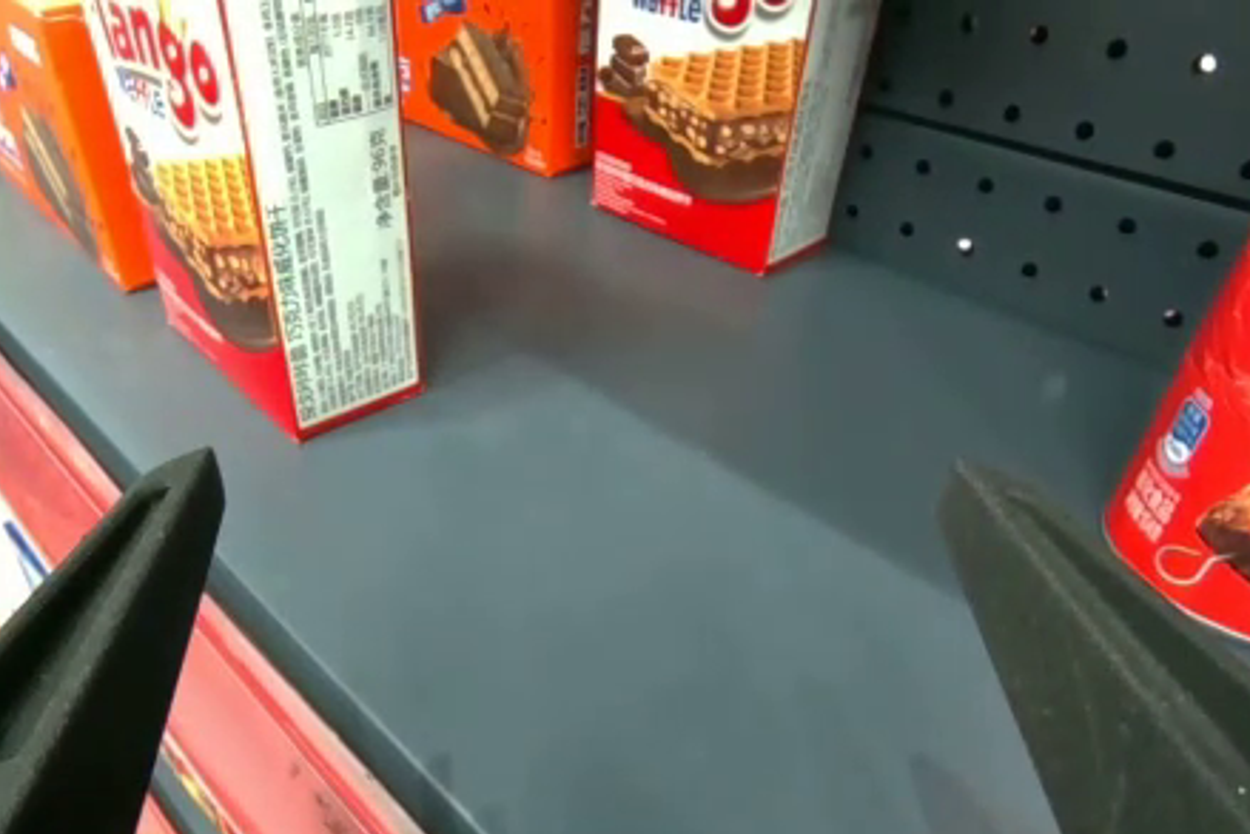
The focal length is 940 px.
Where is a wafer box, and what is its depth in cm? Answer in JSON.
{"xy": [730, 75], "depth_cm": 35.0}
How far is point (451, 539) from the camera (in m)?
0.257
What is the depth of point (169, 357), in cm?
33.4
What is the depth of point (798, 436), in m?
0.294
